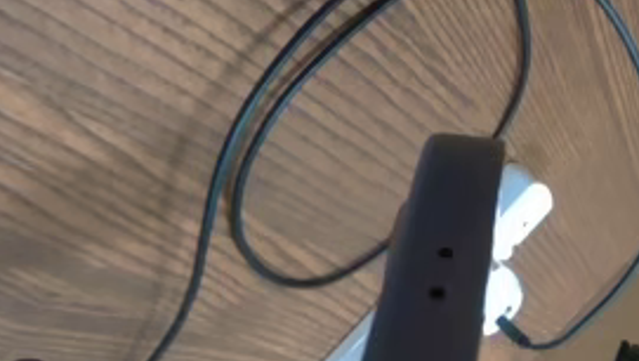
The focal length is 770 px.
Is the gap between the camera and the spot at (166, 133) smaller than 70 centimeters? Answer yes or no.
yes
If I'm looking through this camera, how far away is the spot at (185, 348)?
Maybe 41.5 centimeters.
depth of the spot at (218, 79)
Somewhere near 30.5 centimeters.
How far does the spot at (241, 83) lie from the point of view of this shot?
Looks like 31.4 centimeters.
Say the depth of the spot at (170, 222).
Depth: 34.3 centimeters.
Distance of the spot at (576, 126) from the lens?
Looks like 53.9 centimeters.
